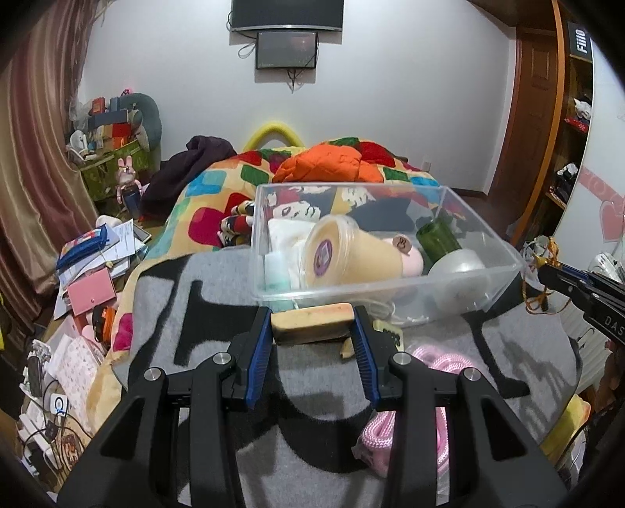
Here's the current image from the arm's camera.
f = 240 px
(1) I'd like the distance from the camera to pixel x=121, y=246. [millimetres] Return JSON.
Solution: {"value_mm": 524}
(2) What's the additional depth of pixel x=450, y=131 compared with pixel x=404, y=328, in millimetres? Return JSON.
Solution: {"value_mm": 1464}
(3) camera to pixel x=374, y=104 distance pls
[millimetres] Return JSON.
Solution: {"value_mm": 1514}
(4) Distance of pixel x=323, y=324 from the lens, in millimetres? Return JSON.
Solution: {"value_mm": 108}
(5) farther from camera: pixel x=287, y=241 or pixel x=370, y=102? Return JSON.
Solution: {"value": "pixel x=370, y=102"}
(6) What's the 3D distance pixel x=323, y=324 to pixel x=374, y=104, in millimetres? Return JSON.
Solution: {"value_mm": 1869}
